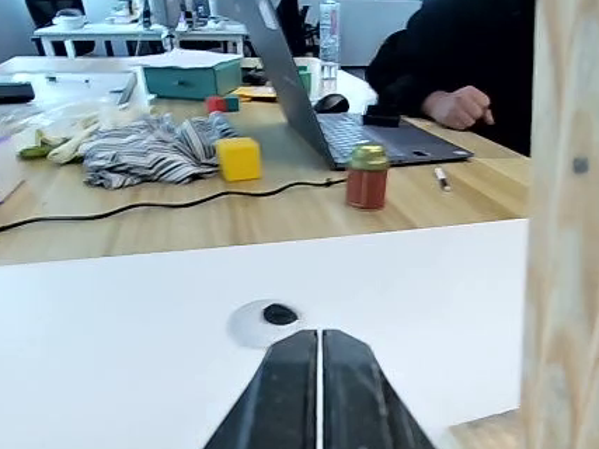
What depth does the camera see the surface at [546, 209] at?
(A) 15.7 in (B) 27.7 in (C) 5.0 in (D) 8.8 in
C
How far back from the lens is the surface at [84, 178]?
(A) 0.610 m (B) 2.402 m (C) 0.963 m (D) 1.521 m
A
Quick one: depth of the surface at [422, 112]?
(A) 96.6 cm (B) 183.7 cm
A
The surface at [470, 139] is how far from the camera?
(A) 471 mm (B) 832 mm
B
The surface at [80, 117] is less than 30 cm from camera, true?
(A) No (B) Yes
A
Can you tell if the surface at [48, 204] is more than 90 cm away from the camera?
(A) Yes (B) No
B
